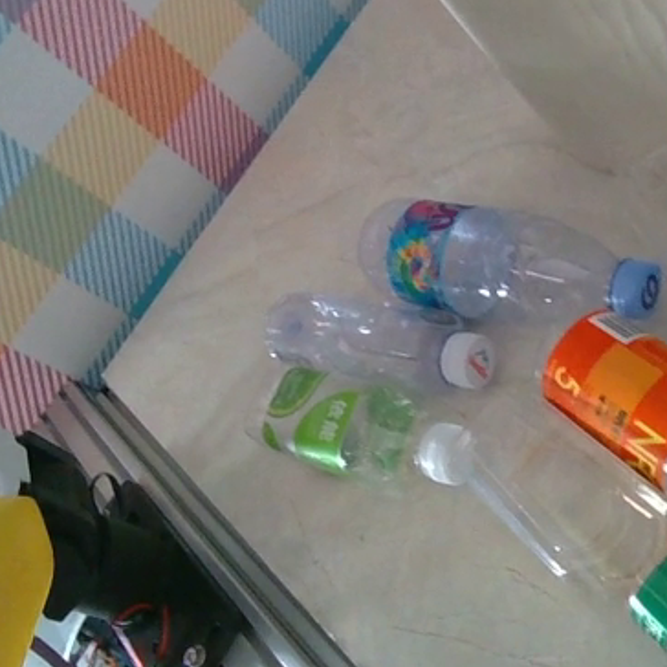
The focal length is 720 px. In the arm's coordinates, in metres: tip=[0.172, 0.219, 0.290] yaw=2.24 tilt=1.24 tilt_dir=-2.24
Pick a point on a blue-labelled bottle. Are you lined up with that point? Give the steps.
Blue-labelled bottle: pixel (448, 259)
Spot straight below the gripper: right of the image
Error right in the image: about -0.106 m
Error up in the image: about 0.248 m
Image right, in the arm's axes = (cos(yaw), sin(yaw)) = (cos(2.24), sin(2.24)) = (-0.620, 0.784)
Image up, in the arm's axes = (-sin(yaw), cos(yaw)) = (-0.784, -0.620)
Move = error right * image right + error up * image up = -0.106 * (-0.620, 0.784) + 0.248 * (-0.784, -0.620) = (-0.129, -0.237) m
Target = tip + move = (0.172, 0.219) + (-0.129, -0.237) = (0.043, -0.018) m
Length of the move = sqrt((-0.129)^2 + (-0.237)^2) = 0.270 m
Lined up (within 0.02 m)? 0.270 >= 0.02, so no
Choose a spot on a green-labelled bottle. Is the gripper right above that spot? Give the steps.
Green-labelled bottle: pixel (338, 424)
Spot straight below the gripper: right of the image
Error right in the image: about -0.192 m
Error up in the image: about 0.170 m
Image right, in the arm's axes = (cos(yaw), sin(yaw)) = (cos(2.24), sin(2.24)) = (-0.620, 0.784)
Image up, in the arm's axes = (-sin(yaw), cos(yaw)) = (-0.784, -0.620)
Move = error right * image right + error up * image up = -0.192 * (-0.620, 0.784) + 0.170 * (-0.784, -0.620) = (-0.014, -0.256) m
Target = tip + move = (0.172, 0.219) + (-0.014, -0.256) = (0.158, -0.037) m
Length of the move = sqrt((-0.014)^2 + (-0.256)^2) = 0.256 m
Lined up (within 0.02 m)? 0.256 >= 0.02, so no
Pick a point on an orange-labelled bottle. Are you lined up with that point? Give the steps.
Orange-labelled bottle: pixel (640, 404)
Spot straight below the gripper: right of the image
Error right in the image: about -0.018 m
Error up in the image: about 0.126 m
Image right, in the arm's axes = (cos(yaw), sin(yaw)) = (cos(2.24), sin(2.24)) = (-0.620, 0.784)
Image up, in the arm's axes = (-sin(yaw), cos(yaw)) = (-0.784, -0.620)
Move = error right * image right + error up * image up = -0.018 * (-0.620, 0.784) + 0.126 * (-0.784, -0.620) = (-0.088, -0.092) m
Target = tip + move = (0.172, 0.219) + (-0.088, -0.092) = (0.084, 0.127) m
Length of the move = sqrt((-0.088)^2 + (-0.092)^2) = 0.127 m
Lined up (within 0.02 m)? 0.127 >= 0.02, so no
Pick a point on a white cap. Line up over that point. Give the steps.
White cap: pixel (466, 360)
Spot straight below the gripper: right of the image
Error right in the image: about -0.112 m
Error up in the image: about 0.194 m
Image right, in the arm's axes = (cos(yaw), sin(yaw)) = (cos(2.24), sin(2.24)) = (-0.620, 0.784)
Image up, in the arm's axes = (-sin(yaw), cos(yaw)) = (-0.784, -0.620)
Move = error right * image right + error up * image up = -0.112 * (-0.620, 0.784) + 0.194 * (-0.784, -0.620) = (-0.083, -0.208) m
Target = tip + move = (0.172, 0.219) + (-0.083, -0.208) = (0.089, 0.011) m
Length of the move = sqrt((-0.083)^2 + (-0.208)^2) = 0.224 m
Already lined up (within 0.02 m)? 0.224 >= 0.02, so no
